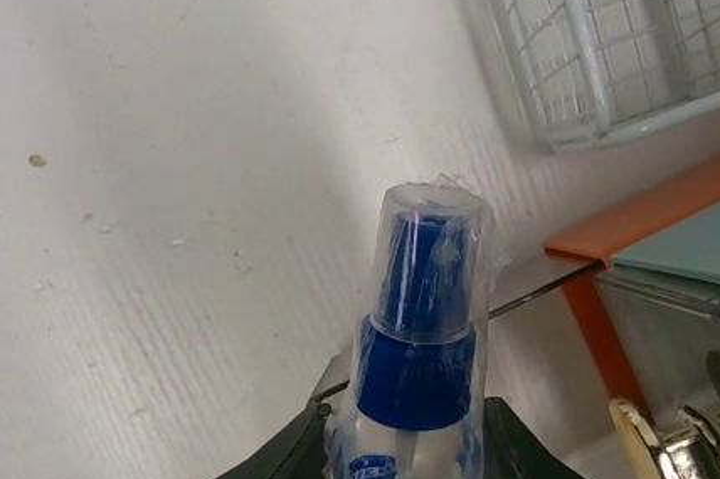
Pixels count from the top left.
<question>The blue nozzle at column 411, row 422: nearer than 1.4 centimeters to the end effector's fingertips? Return a boolean.</question>
<answer>False</answer>
